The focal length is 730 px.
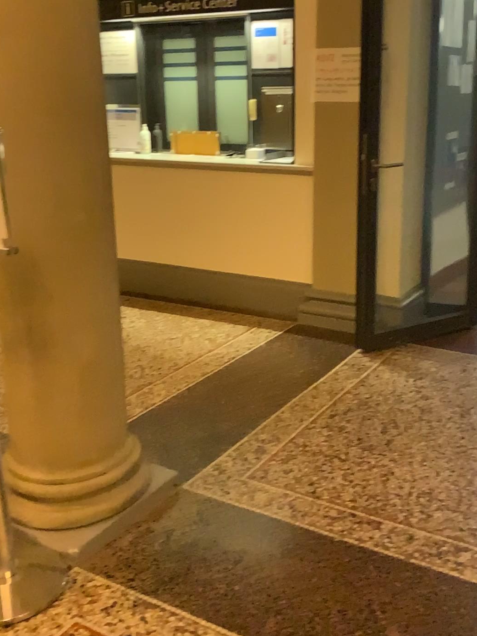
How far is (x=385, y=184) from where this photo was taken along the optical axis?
13.7 ft

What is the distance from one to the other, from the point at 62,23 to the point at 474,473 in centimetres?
216

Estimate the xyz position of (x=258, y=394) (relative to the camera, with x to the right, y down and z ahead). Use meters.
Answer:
(0.10, 0.37, 3.58)

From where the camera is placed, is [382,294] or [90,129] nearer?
[90,129]

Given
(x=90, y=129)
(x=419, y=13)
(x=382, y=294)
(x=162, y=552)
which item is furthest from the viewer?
(x=382, y=294)

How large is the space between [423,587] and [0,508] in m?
1.27

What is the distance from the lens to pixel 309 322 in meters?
4.55

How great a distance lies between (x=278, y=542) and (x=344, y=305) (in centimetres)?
223

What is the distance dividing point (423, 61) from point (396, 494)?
8.30 ft

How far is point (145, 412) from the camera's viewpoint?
342 cm

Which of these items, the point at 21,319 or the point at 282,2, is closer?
the point at 21,319

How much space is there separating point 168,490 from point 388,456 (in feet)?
2.92

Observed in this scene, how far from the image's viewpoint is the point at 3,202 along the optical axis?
217cm

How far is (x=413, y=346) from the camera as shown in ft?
13.7

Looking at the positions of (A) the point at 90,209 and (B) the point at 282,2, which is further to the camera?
(B) the point at 282,2

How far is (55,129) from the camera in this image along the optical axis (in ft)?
7.09

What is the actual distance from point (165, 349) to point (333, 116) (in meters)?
1.67

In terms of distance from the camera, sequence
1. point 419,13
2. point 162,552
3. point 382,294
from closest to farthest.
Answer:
point 162,552, point 419,13, point 382,294

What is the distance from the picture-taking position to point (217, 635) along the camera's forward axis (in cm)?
205

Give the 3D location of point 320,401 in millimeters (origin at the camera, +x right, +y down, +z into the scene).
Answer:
(390, 396, 3492)

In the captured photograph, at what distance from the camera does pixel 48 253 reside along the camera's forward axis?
2264 mm

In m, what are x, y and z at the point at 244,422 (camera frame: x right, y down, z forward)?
(0.03, 0.46, 3.30)

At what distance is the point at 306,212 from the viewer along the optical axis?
4523 millimetres
